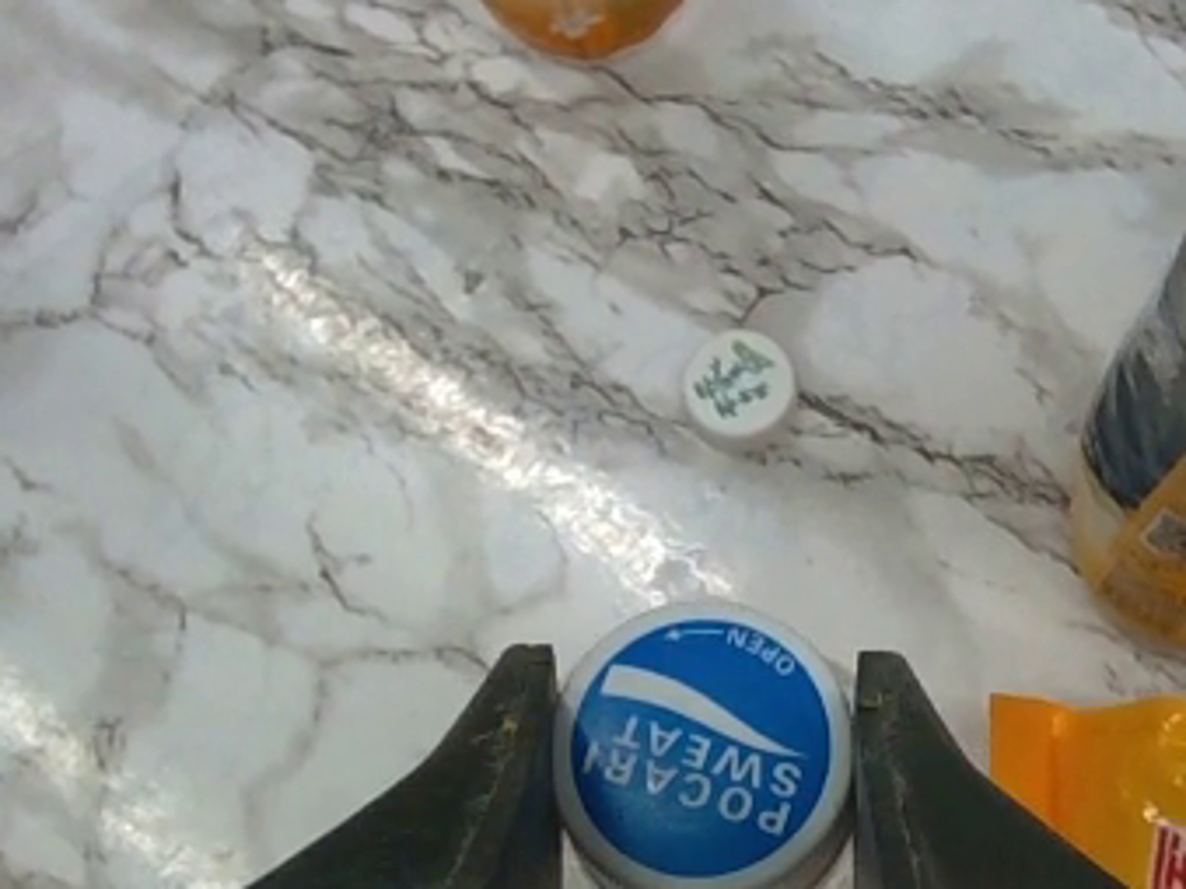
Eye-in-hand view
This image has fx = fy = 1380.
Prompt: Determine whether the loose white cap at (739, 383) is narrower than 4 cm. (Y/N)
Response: Y.

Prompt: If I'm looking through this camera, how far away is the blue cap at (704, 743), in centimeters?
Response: Its depth is about 12.5 cm.

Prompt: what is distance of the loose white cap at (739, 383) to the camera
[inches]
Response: It's 13.8 in away.

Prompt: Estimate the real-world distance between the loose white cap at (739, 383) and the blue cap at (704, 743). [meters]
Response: Around 0.230 m, point to point.

